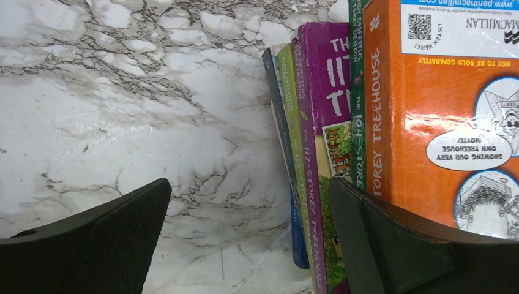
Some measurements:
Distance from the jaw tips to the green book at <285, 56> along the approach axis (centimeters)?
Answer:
9.1 centimeters.
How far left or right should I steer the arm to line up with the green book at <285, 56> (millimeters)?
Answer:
25 millimeters to the right.
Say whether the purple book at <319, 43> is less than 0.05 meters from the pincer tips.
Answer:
No.
